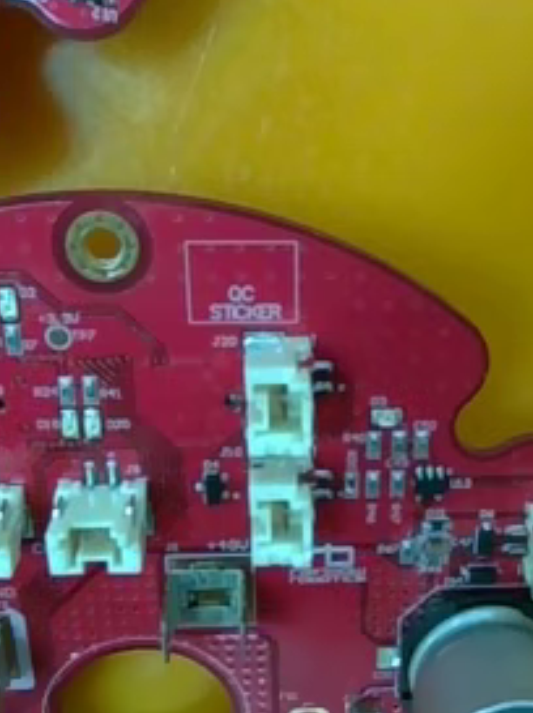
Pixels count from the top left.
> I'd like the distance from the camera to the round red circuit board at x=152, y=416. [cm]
9.3 cm.
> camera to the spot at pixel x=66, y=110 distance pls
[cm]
10.0 cm.
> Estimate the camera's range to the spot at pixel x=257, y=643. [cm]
10.2 cm.
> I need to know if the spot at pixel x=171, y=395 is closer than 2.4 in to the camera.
No.
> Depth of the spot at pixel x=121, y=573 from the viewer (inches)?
3.9 in.
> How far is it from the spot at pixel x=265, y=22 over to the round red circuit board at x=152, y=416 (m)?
0.038 m.
